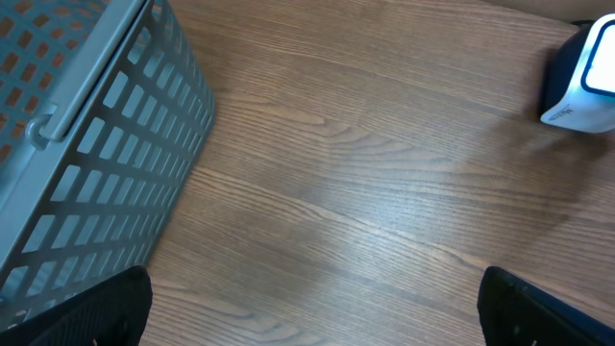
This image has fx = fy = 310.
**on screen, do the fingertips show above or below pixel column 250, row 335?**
above

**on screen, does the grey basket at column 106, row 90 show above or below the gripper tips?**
above

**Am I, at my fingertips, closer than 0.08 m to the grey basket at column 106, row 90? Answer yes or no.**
no

